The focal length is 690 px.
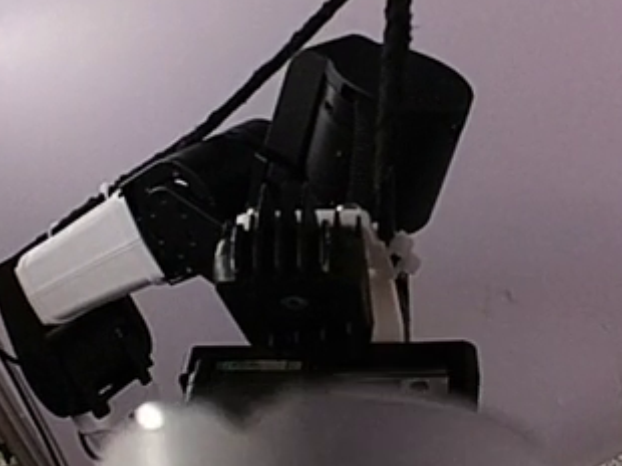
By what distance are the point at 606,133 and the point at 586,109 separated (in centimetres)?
3.5

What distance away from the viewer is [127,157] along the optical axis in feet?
2.330

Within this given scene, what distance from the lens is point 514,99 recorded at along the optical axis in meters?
0.681

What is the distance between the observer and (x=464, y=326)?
2.359 feet

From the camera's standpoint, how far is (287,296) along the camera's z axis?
0.547 feet

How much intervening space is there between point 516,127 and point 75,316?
1.546 feet

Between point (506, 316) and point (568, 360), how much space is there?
93 mm

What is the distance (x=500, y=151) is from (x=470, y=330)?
19.5cm

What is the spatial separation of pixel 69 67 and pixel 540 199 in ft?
1.723

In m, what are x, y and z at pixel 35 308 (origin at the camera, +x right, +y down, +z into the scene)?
(-0.199, 0.052, 0.465)

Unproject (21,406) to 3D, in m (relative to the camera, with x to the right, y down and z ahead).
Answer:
(-0.353, 0.202, 0.759)

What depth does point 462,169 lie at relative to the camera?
2.273ft

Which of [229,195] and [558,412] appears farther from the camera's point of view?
[558,412]

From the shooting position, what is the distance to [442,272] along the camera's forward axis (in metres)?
0.711

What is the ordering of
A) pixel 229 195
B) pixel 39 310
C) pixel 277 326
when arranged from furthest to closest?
pixel 39 310 → pixel 229 195 → pixel 277 326

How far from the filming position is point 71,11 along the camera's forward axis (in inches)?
27.11

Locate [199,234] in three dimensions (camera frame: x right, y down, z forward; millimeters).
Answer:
(-51, 0, 312)

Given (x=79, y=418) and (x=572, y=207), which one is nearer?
(x=79, y=418)

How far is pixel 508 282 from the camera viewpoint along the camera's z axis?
2.328 feet

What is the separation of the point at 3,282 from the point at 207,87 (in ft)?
1.038

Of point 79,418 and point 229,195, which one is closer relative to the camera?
point 229,195

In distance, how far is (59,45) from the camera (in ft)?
2.280

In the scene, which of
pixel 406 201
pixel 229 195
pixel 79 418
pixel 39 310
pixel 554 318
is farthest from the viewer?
pixel 554 318
